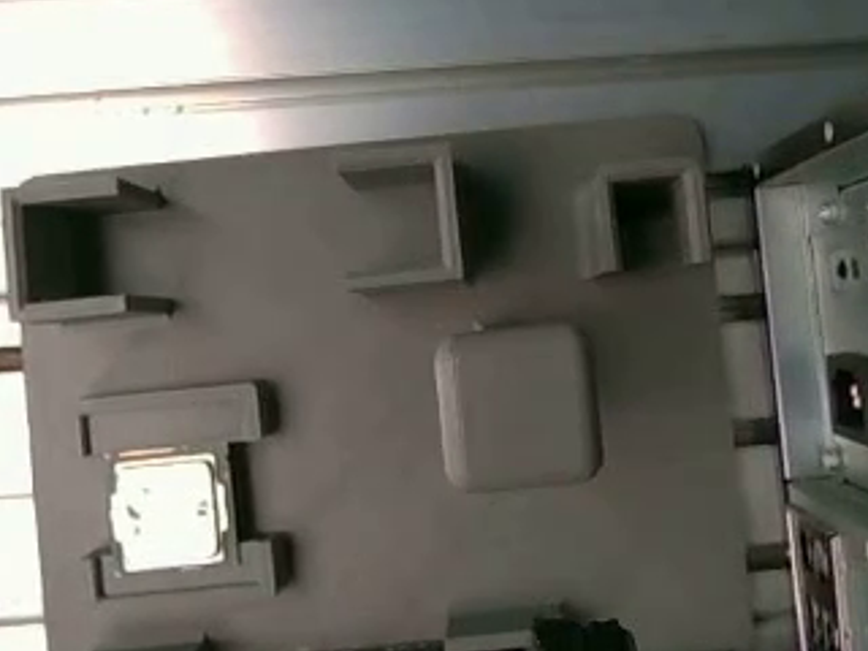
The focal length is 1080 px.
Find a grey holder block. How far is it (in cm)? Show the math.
Location: (55, 215)
Endpoints: (80, 178), (92, 321)
Size in pixels = sqrt((92 - 80)^2 + (321 - 178)^2) = 144 px
True size: about 4.1 cm
Distance from the camera = focal length * true size / size in pixels = 1080 * 4.1 / 144 = 30.8 cm
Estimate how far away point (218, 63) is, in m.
0.345
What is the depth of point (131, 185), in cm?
31.2
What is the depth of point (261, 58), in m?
0.346
